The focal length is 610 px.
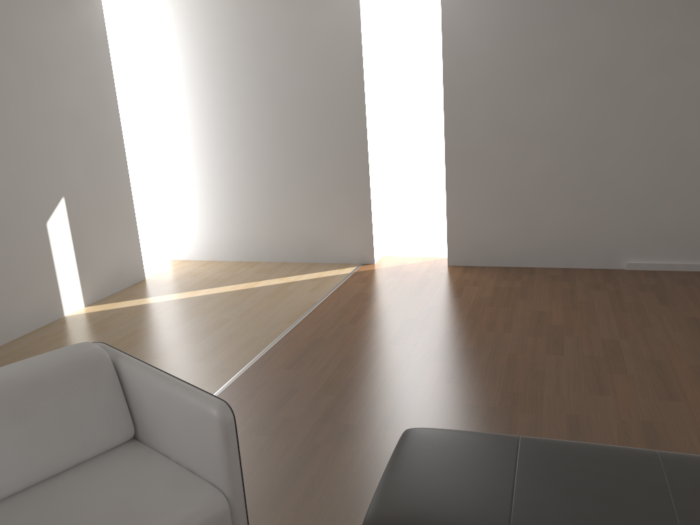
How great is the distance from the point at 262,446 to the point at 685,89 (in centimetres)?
411

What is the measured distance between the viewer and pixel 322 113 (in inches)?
220

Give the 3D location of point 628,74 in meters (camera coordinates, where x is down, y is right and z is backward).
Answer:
(-1.47, 2.18, -4.74)

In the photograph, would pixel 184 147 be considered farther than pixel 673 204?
Yes

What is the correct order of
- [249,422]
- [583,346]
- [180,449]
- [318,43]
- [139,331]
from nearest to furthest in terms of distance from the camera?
[180,449], [249,422], [583,346], [139,331], [318,43]

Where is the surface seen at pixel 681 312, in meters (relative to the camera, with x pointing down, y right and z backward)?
(0.33, 2.24, -4.09)

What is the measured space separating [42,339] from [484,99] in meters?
3.94

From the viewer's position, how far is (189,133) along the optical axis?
19.9ft

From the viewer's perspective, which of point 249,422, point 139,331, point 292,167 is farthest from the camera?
point 292,167

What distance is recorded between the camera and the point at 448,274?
5317mm

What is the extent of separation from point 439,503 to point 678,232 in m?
4.05

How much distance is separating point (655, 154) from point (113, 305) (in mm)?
4594

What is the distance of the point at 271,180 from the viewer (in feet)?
19.5

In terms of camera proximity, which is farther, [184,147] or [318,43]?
[184,147]

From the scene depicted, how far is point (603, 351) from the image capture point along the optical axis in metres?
3.56

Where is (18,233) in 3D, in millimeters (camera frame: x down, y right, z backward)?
(-213, -2431, -4449)

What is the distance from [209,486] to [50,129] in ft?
12.5

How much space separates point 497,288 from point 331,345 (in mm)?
1633

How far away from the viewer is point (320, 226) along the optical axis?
5897mm

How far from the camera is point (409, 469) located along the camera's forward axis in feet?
6.48

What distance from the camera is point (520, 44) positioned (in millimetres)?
4917

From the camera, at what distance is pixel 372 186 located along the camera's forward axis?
18.7ft

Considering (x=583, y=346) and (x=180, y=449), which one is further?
(x=583, y=346)
